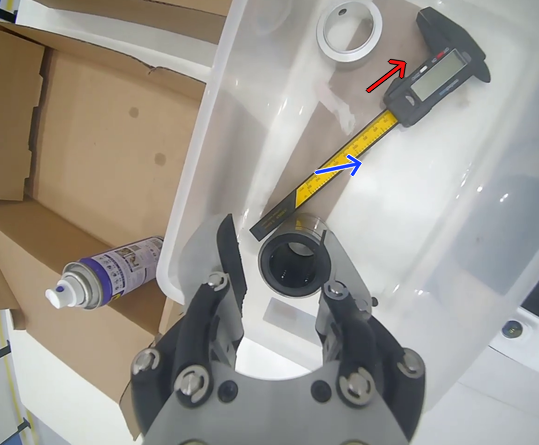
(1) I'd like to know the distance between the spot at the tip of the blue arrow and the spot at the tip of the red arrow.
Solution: 8.4 cm
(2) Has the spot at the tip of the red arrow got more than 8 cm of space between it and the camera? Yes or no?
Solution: Yes
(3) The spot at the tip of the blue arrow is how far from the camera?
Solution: 19.4 cm
